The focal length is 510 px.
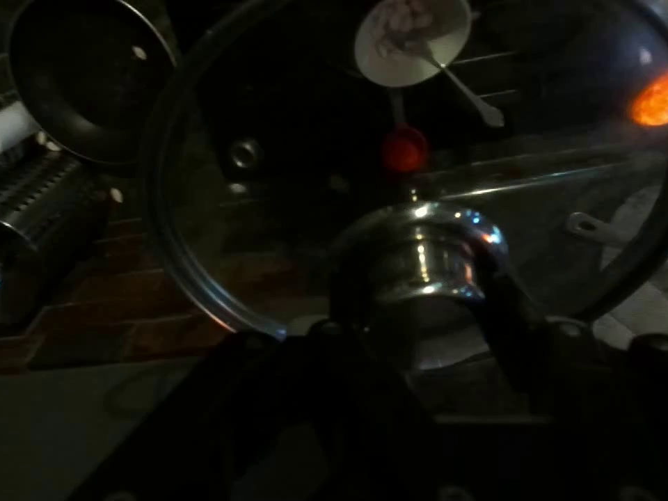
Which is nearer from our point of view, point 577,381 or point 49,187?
point 577,381

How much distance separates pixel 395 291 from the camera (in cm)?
14.6

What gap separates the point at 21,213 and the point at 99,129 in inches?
5.42

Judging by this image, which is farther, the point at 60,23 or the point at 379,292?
the point at 60,23

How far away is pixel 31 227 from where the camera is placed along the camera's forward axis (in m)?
0.536

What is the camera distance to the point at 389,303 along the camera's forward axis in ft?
0.473

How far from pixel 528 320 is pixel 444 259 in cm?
3.0

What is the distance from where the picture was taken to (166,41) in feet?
1.832

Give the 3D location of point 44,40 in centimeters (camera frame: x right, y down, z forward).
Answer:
(-31.3, -22.7, 54.7)

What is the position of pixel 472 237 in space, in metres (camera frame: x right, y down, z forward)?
(0.043, -0.004, 0.161)

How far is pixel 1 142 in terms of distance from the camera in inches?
20.65

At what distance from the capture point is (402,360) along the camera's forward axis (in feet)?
0.531

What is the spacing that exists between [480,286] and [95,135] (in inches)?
22.47

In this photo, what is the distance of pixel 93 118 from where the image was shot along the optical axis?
60.0 cm

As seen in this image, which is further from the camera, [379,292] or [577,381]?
[379,292]

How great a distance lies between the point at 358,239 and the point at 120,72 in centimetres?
52.2

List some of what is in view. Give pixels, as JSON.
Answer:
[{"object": "lid", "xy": [292, 209]}]

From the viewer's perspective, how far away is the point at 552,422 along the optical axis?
97 millimetres
